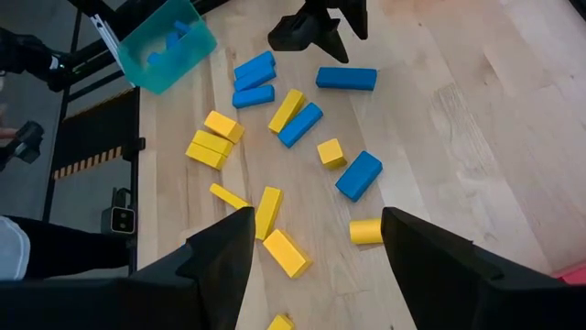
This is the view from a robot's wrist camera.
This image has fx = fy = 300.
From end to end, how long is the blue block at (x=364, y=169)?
about 61 millimeters
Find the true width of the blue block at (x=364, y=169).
about 33 millimeters
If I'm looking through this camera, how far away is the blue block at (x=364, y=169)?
about 381 millimeters
